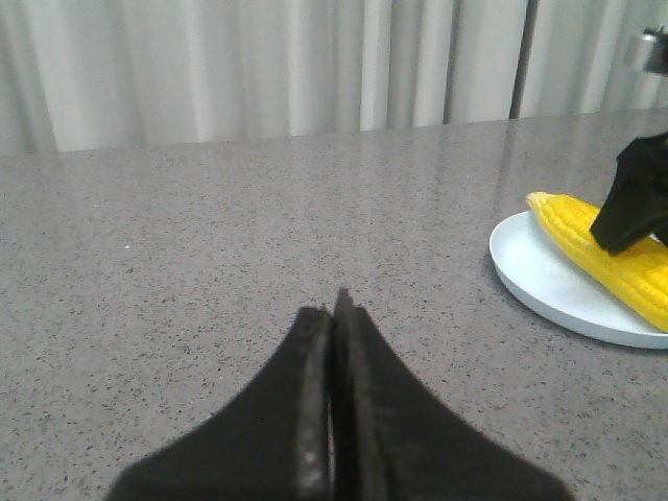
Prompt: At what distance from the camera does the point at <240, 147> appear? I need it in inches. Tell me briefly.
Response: The point at <240, 147> appears at a camera distance of 27.9 inches.

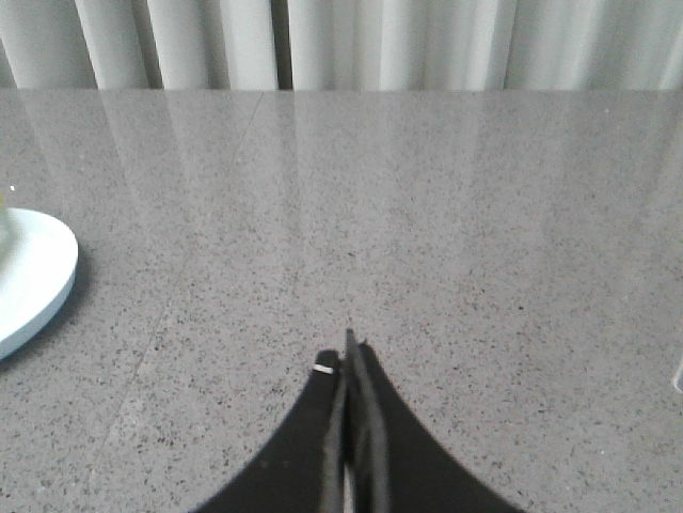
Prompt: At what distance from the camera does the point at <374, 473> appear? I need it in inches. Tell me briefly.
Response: The point at <374, 473> appears at a camera distance of 2.7 inches.

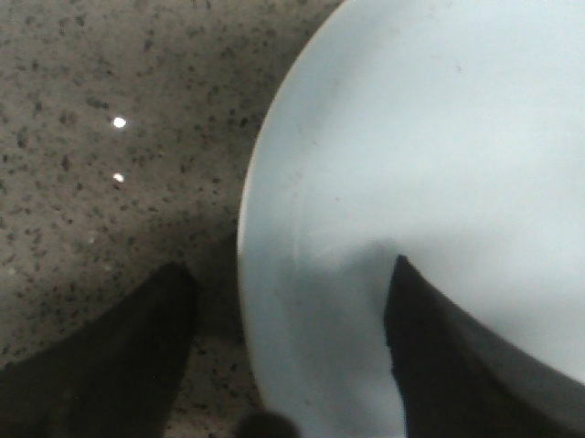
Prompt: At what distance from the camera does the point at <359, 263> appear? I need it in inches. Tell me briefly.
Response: The point at <359, 263> appears at a camera distance of 5.1 inches.

